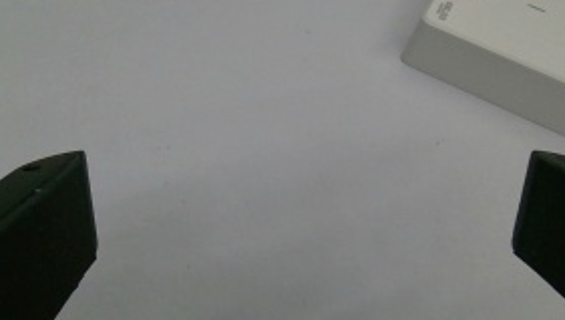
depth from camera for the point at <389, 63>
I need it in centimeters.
I'd say 20.4 centimeters.
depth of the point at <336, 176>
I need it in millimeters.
About 163 millimeters.
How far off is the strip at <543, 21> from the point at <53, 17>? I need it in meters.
0.218 meters
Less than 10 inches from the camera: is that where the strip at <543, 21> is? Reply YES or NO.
YES.
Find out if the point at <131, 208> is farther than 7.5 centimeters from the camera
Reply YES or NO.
YES.
